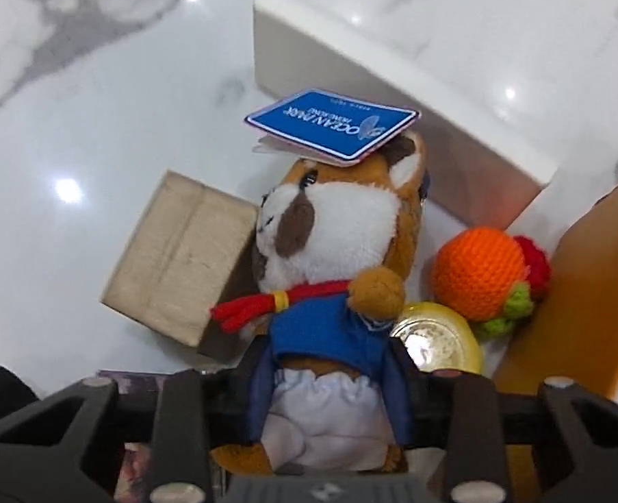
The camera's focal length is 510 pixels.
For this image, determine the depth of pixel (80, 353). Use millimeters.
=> 228 millimeters
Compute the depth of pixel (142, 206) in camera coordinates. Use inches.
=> 10.0 inches
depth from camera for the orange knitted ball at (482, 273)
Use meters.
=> 0.198 meters
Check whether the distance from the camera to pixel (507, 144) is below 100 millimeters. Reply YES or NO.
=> NO
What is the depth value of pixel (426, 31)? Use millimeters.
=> 282 millimeters
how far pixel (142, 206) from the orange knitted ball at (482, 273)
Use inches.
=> 6.7 inches
